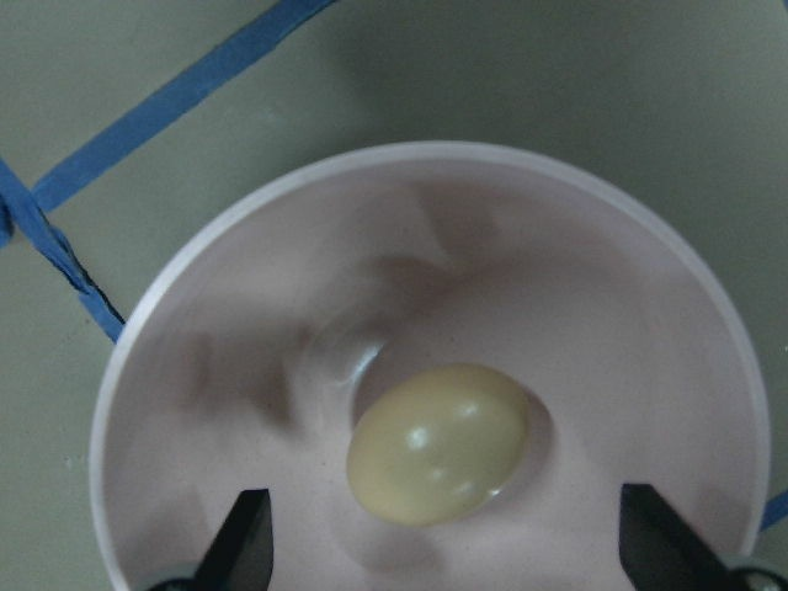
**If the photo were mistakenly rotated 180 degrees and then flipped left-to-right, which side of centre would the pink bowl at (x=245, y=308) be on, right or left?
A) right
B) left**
B

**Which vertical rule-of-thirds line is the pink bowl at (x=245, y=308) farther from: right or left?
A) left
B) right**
B

